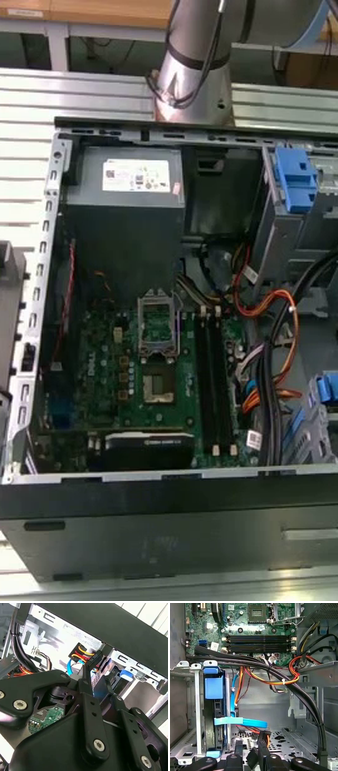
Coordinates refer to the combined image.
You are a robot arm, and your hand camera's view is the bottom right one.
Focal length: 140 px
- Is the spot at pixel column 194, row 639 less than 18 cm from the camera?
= no
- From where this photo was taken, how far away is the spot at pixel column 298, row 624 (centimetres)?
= 32.3
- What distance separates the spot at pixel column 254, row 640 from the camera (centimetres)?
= 31.8
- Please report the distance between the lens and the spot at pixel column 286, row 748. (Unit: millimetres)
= 248
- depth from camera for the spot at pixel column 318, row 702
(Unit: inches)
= 10.0
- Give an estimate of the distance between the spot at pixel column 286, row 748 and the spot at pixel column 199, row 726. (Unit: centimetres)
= 15.3
